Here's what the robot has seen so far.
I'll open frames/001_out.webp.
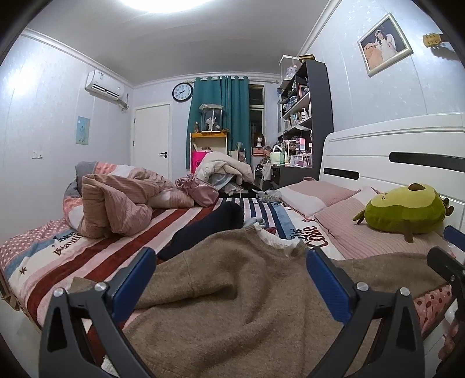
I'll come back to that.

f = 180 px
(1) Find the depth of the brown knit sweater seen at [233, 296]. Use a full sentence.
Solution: Measured from the camera, the brown knit sweater seen at [233, 296] is 0.359 metres away.
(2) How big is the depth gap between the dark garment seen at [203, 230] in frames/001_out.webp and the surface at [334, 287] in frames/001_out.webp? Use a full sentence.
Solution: With the surface at [334, 287] in frames/001_out.webp set to zero depth, the dark garment seen at [203, 230] in frames/001_out.webp sits at 0.439 metres.
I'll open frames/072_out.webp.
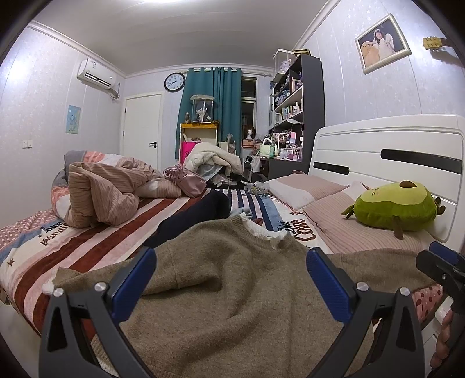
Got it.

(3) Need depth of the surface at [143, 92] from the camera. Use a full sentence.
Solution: The distance from the camera to the surface at [143, 92] is 2.806 metres.
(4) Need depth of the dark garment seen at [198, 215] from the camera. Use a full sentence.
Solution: The estimated depth of the dark garment seen at [198, 215] from the camera is 0.485 metres.
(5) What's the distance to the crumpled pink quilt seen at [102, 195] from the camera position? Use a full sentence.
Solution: Relative to the camera, the crumpled pink quilt seen at [102, 195] sits at a depth of 0.552 metres.
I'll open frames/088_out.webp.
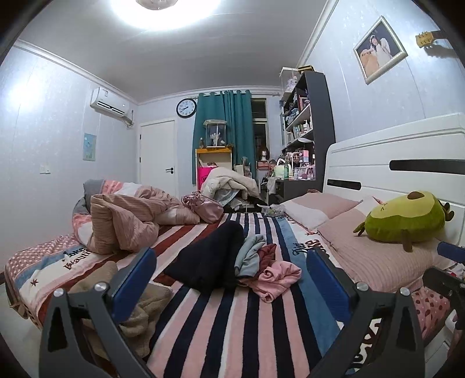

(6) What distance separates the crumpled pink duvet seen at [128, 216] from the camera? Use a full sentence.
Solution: The range from the camera to the crumpled pink duvet seen at [128, 216] is 0.687 metres.
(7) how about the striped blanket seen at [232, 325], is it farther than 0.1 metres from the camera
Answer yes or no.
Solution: Yes.
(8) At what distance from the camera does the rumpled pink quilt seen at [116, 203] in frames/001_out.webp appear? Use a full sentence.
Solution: The rumpled pink quilt seen at [116, 203] in frames/001_out.webp is at a depth of 0.598 metres.
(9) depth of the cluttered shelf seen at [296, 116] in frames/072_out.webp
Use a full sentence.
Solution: The range from the camera to the cluttered shelf seen at [296, 116] in frames/072_out.webp is 1.717 metres.
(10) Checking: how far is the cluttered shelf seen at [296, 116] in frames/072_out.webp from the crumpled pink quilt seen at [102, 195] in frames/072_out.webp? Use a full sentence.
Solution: The vector from the cluttered shelf seen at [296, 116] in frames/072_out.webp to the crumpled pink quilt seen at [102, 195] in frames/072_out.webp has a length of 1.888 metres.
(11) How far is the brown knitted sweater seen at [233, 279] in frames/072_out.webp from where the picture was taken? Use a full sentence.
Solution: The brown knitted sweater seen at [233, 279] in frames/072_out.webp lies at roughly 0.351 metres from the camera.
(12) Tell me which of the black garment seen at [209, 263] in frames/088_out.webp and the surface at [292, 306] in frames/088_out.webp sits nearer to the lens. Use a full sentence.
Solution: Comparing the black garment seen at [209, 263] in frames/088_out.webp with the surface at [292, 306] in frames/088_out.webp, the nearer to the camera is the surface at [292, 306] in frames/088_out.webp.
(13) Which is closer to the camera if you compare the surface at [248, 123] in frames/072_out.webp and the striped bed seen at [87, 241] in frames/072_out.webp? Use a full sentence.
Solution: Between the surface at [248, 123] in frames/072_out.webp and the striped bed seen at [87, 241] in frames/072_out.webp, the one more in the foreground is the striped bed seen at [87, 241] in frames/072_out.webp.
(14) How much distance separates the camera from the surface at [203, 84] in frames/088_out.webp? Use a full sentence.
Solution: From the lens, the surface at [203, 84] in frames/088_out.webp is about 2.863 metres away.
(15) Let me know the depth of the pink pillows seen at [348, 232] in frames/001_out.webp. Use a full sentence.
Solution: The camera's distance to the pink pillows seen at [348, 232] in frames/001_out.webp comes out to 0.571 metres.
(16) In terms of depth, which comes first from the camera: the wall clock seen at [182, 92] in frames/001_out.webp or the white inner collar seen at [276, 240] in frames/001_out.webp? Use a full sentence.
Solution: Out of the wall clock seen at [182, 92] in frames/001_out.webp and the white inner collar seen at [276, 240] in frames/001_out.webp, closest to the camera is the white inner collar.
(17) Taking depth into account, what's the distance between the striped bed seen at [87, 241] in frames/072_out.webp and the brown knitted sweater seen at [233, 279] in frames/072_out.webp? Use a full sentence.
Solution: From the striped bed seen at [87, 241] in frames/072_out.webp to the brown knitted sweater seen at [233, 279] in frames/072_out.webp it is 0.539 metres.
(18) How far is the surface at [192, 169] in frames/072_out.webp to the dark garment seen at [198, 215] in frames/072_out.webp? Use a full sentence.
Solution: The distance separating the surface at [192, 169] in frames/072_out.webp and the dark garment seen at [198, 215] in frames/072_out.webp is roughly 1.490 metres.
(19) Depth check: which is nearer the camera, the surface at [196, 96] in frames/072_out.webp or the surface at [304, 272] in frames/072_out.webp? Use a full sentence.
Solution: Looking at the surface at [196, 96] in frames/072_out.webp and the surface at [304, 272] in frames/072_out.webp, what sits nearer the lens is the surface at [304, 272] in frames/072_out.webp.
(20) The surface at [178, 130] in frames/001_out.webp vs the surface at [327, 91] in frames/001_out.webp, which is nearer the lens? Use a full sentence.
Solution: Of the surface at [327, 91] in frames/001_out.webp and the surface at [178, 130] in frames/001_out.webp, the one nearer the lens is the surface at [327, 91] in frames/001_out.webp.
